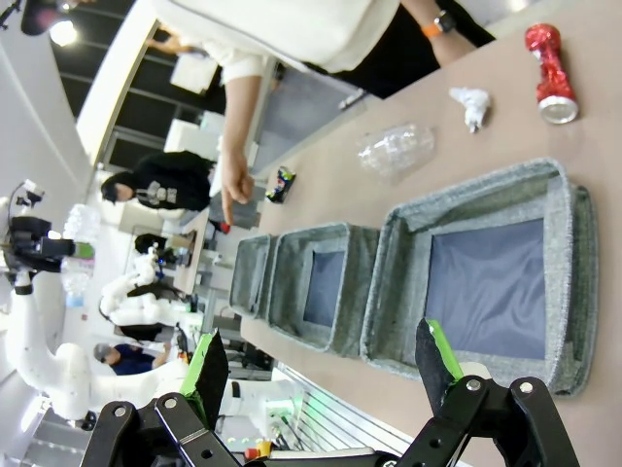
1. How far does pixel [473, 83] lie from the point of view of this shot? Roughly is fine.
Approximately 477 mm
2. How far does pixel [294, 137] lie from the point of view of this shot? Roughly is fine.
Approximately 3748 mm
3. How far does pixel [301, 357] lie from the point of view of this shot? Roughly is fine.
Approximately 769 mm
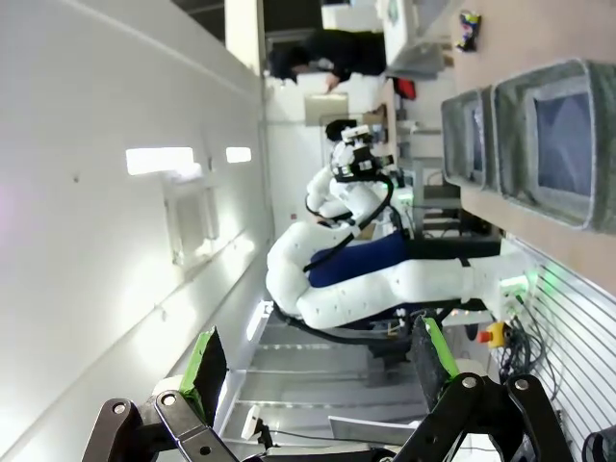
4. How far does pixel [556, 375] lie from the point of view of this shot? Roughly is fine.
Approximately 650 mm
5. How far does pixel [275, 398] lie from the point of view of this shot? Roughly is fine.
Approximately 3387 mm
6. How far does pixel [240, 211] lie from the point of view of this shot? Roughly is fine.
Approximately 3829 mm
